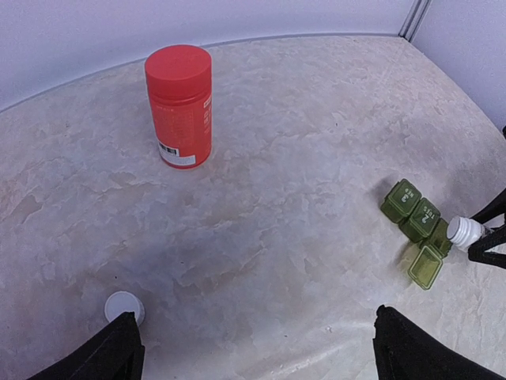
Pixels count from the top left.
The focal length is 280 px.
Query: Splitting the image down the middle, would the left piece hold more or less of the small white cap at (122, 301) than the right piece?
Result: More.
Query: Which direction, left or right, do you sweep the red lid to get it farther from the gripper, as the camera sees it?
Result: Left.
